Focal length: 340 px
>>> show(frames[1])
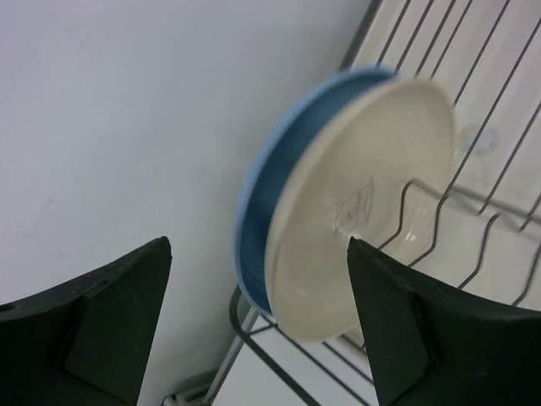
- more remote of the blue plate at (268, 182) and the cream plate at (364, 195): cream plate
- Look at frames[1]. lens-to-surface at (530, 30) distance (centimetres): 30.8
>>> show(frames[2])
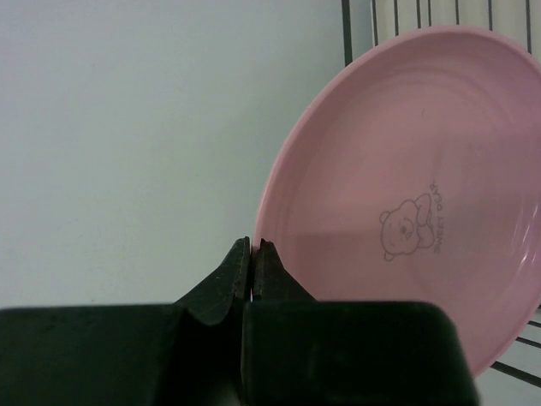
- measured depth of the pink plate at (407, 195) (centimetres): 16.7
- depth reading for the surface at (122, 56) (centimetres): 35.6
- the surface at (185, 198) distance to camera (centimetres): 40.3
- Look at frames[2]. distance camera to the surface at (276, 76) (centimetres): 43.8
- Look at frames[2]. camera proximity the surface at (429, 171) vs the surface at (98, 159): surface at (429, 171)
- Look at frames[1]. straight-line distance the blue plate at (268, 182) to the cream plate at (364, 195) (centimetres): 8.8
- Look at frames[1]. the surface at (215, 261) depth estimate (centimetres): 47.1
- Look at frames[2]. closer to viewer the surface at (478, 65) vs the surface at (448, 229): surface at (478, 65)
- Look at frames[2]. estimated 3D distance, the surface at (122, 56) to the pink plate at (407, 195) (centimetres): 33.2
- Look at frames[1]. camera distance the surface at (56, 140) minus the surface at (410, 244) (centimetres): -6.0
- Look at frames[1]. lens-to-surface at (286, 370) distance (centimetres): 39.8
